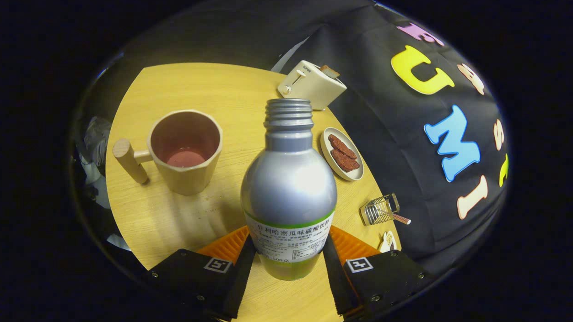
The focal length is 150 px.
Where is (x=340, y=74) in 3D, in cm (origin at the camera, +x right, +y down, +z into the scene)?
(26.8, -51.7, 60.9)

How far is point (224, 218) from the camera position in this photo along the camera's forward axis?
219 mm

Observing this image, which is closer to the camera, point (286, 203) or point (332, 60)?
point (286, 203)

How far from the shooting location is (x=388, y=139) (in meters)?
0.545

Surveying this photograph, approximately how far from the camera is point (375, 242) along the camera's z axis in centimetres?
34.8

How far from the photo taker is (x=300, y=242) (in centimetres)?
8.2

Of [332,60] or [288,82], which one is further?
[332,60]

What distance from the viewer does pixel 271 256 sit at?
92 mm

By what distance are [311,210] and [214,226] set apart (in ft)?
0.681

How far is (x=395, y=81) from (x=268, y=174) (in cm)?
74.2

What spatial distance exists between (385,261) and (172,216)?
28.5 cm

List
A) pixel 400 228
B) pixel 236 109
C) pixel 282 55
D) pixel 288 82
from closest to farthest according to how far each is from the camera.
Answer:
pixel 236 109, pixel 288 82, pixel 400 228, pixel 282 55

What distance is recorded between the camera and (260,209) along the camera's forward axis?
0.076 metres

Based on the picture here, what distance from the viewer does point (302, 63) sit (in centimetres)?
40.4

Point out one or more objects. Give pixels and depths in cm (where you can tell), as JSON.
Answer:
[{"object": "cup", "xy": [185, 150], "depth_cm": 22.6}, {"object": "bottle", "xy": [289, 189], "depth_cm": 7.4}, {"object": "cream toaster", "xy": [310, 84], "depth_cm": 41.2}, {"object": "small plate", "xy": [354, 174]}, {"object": "small wire rack", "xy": [380, 210]}, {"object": "table", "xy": [177, 89]}]

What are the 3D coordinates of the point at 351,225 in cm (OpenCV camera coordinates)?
(17.5, 20.1, 34.3)

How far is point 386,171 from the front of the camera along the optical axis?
0.578 metres

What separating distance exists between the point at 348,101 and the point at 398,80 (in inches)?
11.66
